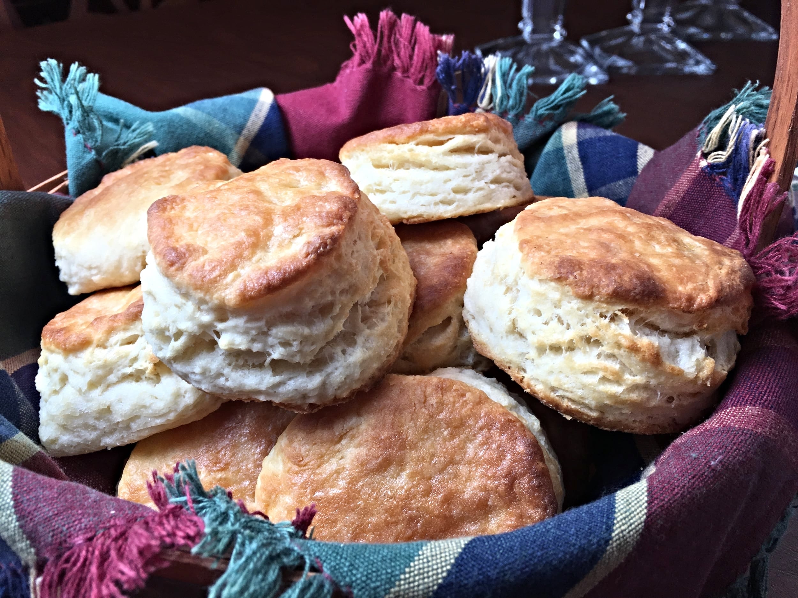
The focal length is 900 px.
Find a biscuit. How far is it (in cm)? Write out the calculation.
Position in the image: (409, 465)
Endpoints: (262, 469), (545, 462)
Size in pixels = √((545 - 262)² + (469 - 462)²) = 283 px
Actual size ≈ 6.2 cm
Depth = focal length × actual size / size in pixels = 900 × 6.2 / 283 = 19.7 cm
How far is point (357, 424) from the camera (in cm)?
20.1
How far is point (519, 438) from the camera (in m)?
0.20
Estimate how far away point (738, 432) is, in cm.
18.5
